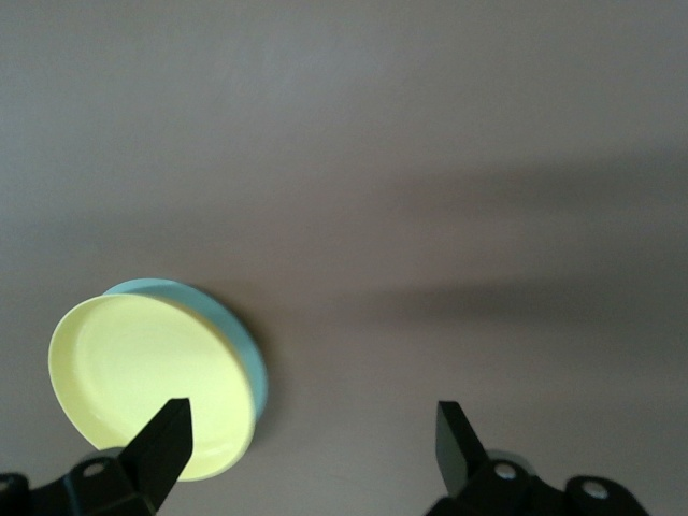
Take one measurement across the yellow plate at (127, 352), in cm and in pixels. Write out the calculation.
Physical span ≈ 18.9 cm
Opposite edges: (50, 344), (254, 420)
Span in the image = √((254 − 50)² + (420 − 344)²) = 218 px
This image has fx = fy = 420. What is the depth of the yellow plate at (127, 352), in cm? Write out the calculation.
Depth = focal length × physical span ÷ span in the image = 420 × 18.9 ÷ 218 = 36.4 cm
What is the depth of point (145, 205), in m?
0.33
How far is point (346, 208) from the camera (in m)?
0.30
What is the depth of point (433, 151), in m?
0.28
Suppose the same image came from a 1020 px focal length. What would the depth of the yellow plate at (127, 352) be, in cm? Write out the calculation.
Depth = focal length × physical span ÷ span in the image = 1020 × 18.9 ÷ 218 = 88.4 cm
